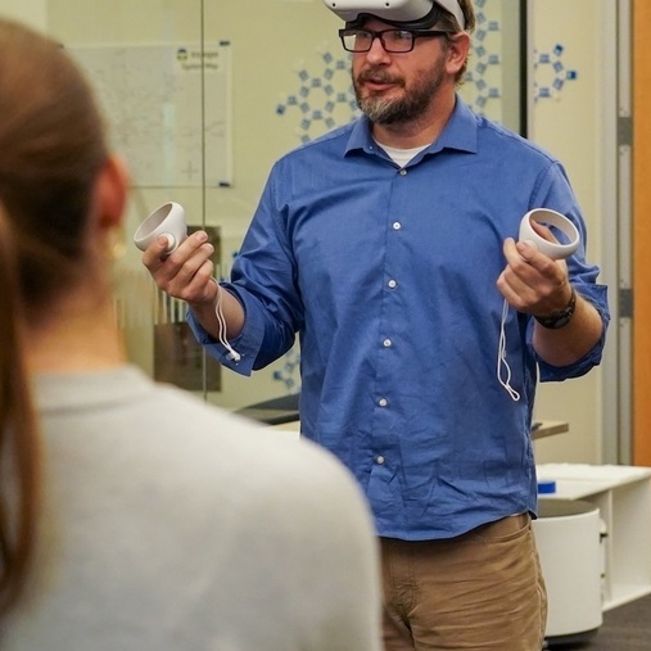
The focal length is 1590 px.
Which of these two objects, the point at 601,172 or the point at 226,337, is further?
the point at 601,172

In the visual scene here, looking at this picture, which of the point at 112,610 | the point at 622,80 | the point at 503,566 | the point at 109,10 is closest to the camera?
the point at 112,610

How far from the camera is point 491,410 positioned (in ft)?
7.99

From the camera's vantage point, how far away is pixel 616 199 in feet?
20.7

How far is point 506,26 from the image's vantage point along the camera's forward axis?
18.5 feet

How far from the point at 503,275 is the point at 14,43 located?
4.59 ft

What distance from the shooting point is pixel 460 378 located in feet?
7.93

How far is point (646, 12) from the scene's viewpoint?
6.24 meters

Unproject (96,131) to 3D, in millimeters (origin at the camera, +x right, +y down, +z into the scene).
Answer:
(-137, -116, 951)

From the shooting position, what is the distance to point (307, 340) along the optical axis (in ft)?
8.30

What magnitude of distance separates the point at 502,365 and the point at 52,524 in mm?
1585

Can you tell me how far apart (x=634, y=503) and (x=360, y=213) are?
3.13 meters

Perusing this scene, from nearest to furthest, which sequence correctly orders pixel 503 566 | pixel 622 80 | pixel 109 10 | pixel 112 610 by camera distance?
1. pixel 112 610
2. pixel 503 566
3. pixel 109 10
4. pixel 622 80

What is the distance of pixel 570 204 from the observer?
99.1 inches

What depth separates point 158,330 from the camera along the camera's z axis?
316 centimetres

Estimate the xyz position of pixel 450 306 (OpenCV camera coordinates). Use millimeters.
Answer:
(191, -29, 2425)

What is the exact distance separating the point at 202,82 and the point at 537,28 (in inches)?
100

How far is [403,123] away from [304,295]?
0.32 metres

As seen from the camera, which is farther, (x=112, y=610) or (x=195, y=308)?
(x=195, y=308)

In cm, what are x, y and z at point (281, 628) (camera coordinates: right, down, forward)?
(-3, 18, 95)

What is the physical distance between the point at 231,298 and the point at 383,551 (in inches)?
18.0

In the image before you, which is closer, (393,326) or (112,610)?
(112,610)

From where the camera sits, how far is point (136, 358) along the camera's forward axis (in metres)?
2.42
